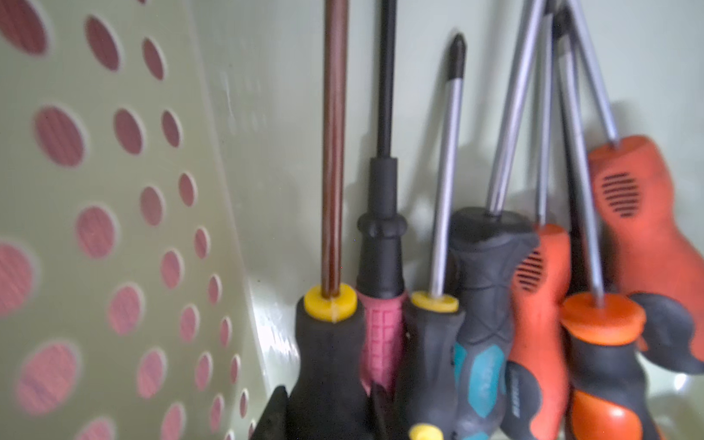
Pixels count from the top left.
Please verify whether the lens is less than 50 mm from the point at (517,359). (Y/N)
N

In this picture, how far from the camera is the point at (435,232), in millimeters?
101 mm

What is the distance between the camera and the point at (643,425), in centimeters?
9.3 cm

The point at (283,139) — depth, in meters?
0.098 m

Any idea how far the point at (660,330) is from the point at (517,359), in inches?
1.7 in

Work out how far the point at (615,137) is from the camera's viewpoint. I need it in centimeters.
10.1 cm

